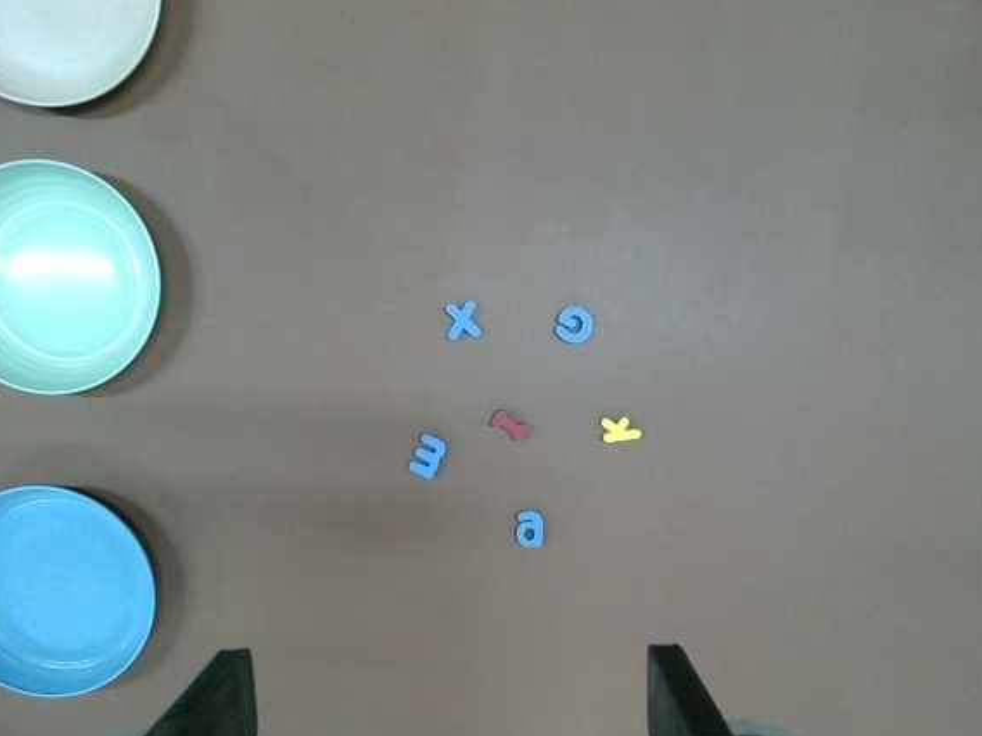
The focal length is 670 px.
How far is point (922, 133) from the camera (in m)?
0.570
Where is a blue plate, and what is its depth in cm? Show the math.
Pixel: (45, 574)
Opposite edges: (47, 488), (47, 695)
Size in pixels = 695 - 488 = 207 px
Physical size ≈ 19.3 cm
Distance from the camera = focal length · physical size / size in pixels = 670 · 19.3 / 207 = 62.5 cm
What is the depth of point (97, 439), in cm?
60.7
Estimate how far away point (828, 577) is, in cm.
61.5
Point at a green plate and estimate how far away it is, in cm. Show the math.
Pixel: (49, 263)
Opposite edges: (50, 161), (50, 393)
Size in pixels = 393 - 161 = 232 px
Physical size ≈ 19.8 cm
Distance from the camera = focal length · physical size / size in pixels = 670 · 19.8 / 232 = 57.2 cm
